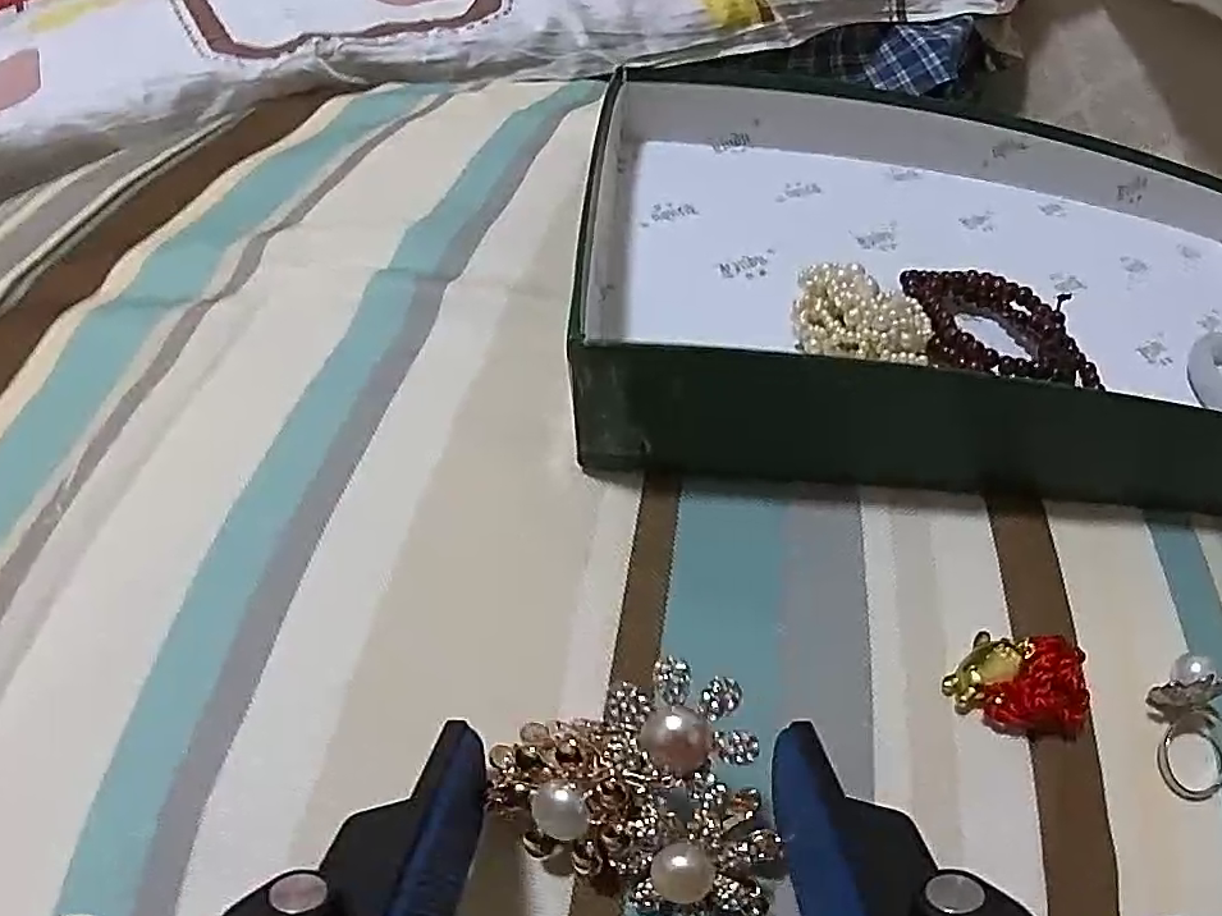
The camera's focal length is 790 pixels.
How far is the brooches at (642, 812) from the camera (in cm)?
13.1
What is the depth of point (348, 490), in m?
0.171
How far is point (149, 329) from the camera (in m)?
0.213
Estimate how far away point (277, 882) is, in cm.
7.6
